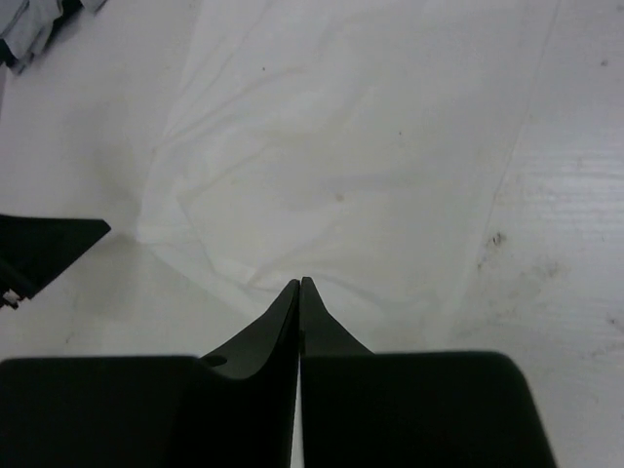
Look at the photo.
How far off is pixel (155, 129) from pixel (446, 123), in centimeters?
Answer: 29
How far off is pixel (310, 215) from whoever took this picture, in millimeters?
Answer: 289
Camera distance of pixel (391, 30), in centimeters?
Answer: 27
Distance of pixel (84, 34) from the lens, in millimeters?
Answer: 485
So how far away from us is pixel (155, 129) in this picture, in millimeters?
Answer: 393
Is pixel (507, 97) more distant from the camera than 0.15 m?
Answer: Yes
